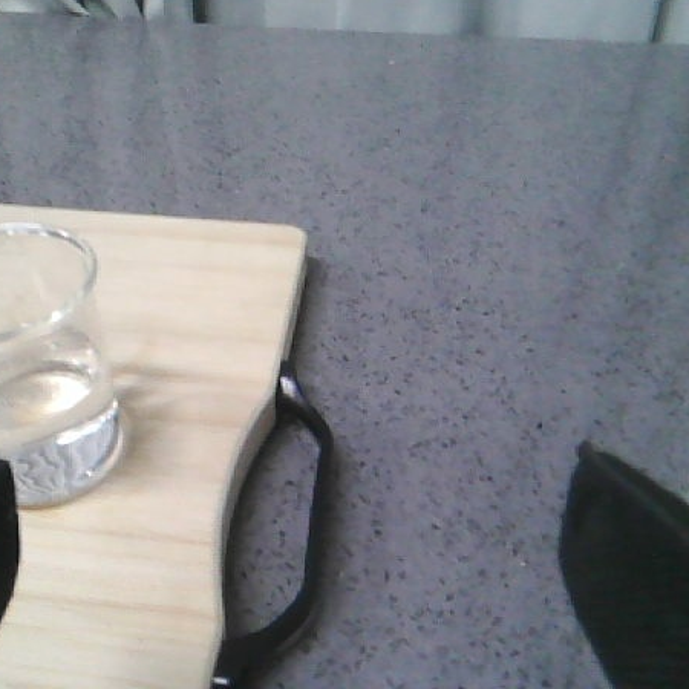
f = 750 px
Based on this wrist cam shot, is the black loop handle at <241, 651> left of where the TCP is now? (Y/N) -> Y
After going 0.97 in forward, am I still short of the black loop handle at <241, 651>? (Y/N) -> Y
